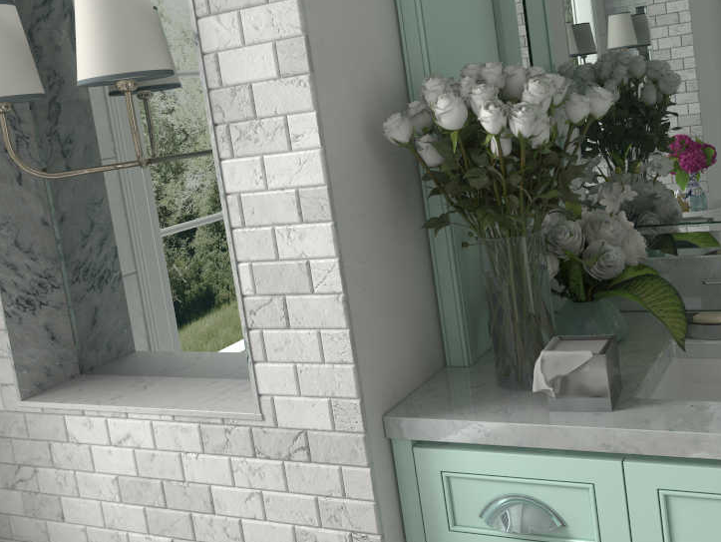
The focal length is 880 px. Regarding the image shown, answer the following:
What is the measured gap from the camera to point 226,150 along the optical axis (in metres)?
1.68

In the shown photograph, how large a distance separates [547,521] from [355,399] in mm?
406

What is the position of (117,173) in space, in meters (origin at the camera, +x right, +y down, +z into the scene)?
(-0.57, -0.23, 2.08)

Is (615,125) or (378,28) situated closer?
(378,28)

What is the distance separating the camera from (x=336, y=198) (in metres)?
1.61

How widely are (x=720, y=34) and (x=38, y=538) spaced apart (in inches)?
78.4

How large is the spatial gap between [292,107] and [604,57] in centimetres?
88

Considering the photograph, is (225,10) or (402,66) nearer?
(225,10)

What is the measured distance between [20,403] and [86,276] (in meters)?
0.33

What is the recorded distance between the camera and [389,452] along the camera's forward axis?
175cm

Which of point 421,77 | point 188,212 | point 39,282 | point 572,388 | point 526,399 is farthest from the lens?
point 39,282

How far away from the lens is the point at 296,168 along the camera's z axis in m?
1.61

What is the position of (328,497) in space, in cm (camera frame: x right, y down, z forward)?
(-6, 44, 175)

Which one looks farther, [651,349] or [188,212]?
[188,212]

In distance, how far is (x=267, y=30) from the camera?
1.57m

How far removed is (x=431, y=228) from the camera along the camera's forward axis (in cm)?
172

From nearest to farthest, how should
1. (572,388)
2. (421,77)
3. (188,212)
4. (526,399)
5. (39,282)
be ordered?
(572,388) → (526,399) → (421,77) → (188,212) → (39,282)

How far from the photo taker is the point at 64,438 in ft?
6.89

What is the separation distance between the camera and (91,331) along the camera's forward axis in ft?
7.37

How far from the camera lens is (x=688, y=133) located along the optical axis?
6.57 ft

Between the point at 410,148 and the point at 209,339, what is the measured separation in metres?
0.70

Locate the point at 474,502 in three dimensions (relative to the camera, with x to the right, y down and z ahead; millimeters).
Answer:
(214, 431, 1685)

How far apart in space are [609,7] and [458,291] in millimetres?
772
